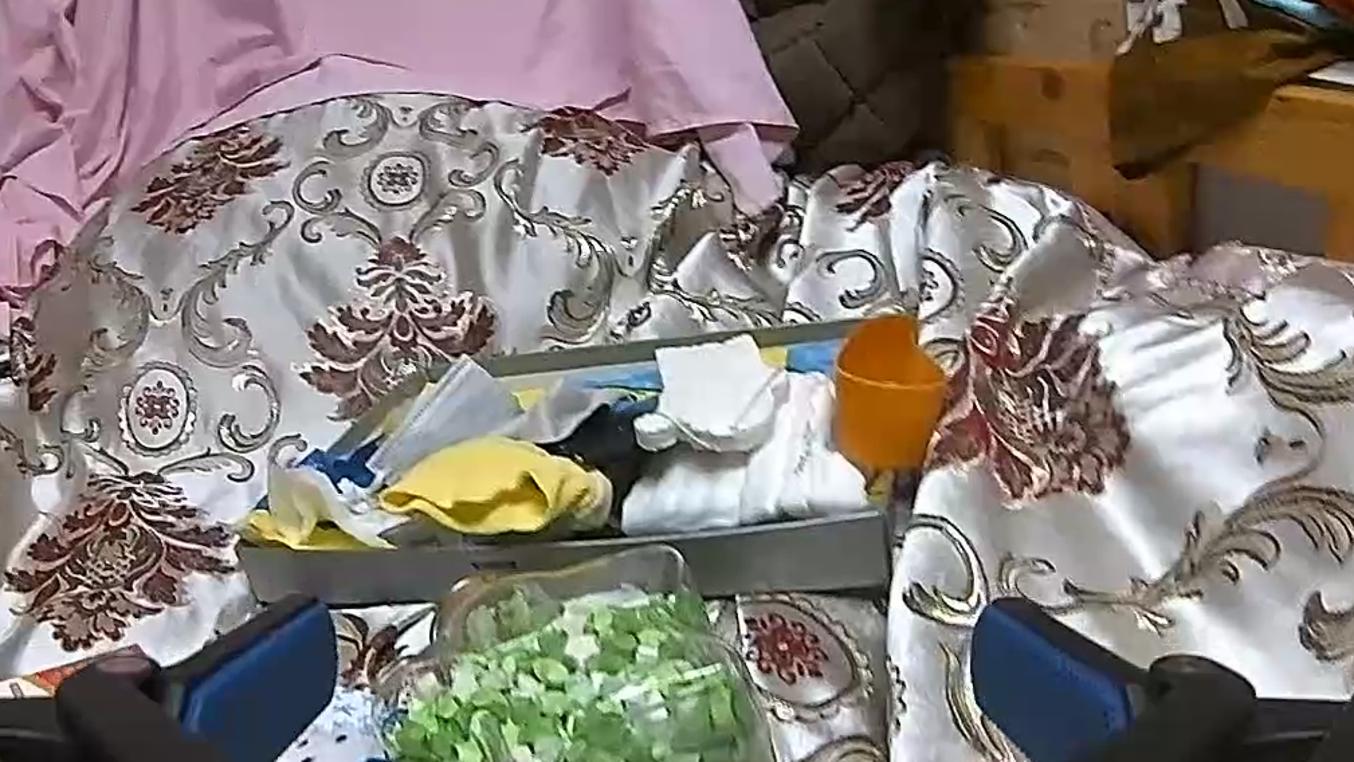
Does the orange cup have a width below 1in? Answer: nope
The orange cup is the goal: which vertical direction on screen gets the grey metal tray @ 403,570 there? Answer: up
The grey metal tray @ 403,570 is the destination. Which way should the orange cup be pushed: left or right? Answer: left
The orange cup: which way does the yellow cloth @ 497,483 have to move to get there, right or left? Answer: right
